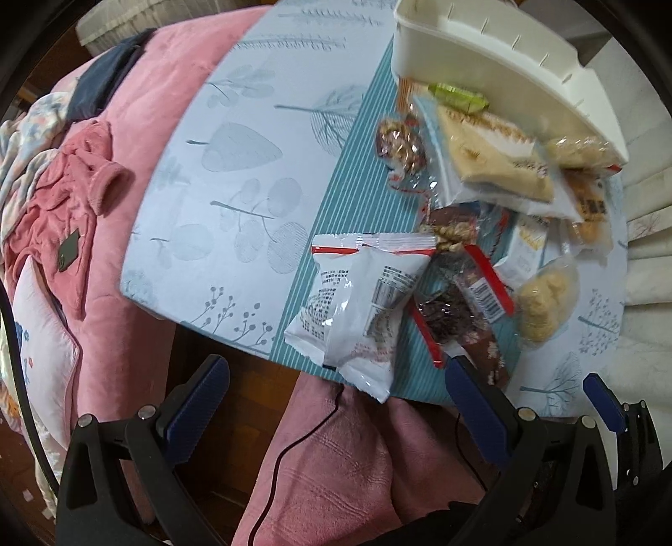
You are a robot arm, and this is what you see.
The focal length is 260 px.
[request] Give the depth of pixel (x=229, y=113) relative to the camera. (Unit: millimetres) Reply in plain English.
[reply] The camera sees pixel (x=229, y=113) at a depth of 226 millimetres.
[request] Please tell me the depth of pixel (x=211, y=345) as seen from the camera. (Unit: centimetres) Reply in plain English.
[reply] The distance between the lens and pixel (x=211, y=345) is 90.7 centimetres.
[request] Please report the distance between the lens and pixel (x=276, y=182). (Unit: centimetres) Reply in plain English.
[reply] Along the camera's viewing axis, pixel (x=276, y=182) is 21.9 centimetres out.
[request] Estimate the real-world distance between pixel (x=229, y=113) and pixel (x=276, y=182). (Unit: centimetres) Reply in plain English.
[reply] The Euclidean distance from pixel (x=229, y=113) to pixel (x=276, y=182) measures 11.9 centimetres.
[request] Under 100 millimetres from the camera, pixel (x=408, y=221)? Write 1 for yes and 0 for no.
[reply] 0
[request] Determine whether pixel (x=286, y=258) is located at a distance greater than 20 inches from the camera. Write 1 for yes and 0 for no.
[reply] 0
